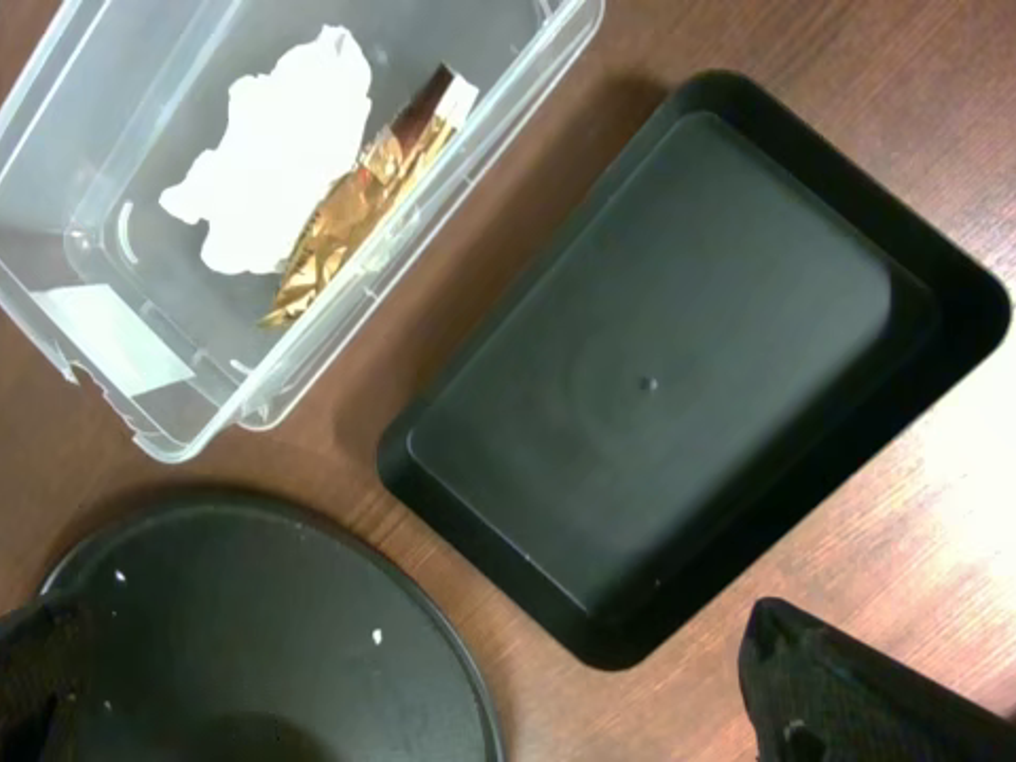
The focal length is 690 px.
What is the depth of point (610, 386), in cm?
38.7
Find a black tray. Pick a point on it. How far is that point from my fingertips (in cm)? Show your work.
Where the fingertips would meet: pixel (409, 631), depth ≈ 9.5 cm
Black tray: pixel (744, 316), depth ≈ 36.3 cm
Ahead = object depth − fingertip depth = 36.3 − 9.5 = 26.8 cm
Right of the fingertips ≈ 17.7 cm
Down from the fingertips ≈ -6.8 cm
Total distance = √(ahead² + right² + down²) = √(26.8² + 17.7² + (-6.8)²) = 32.8 cm
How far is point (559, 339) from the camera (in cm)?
39.0
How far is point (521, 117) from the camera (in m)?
0.38
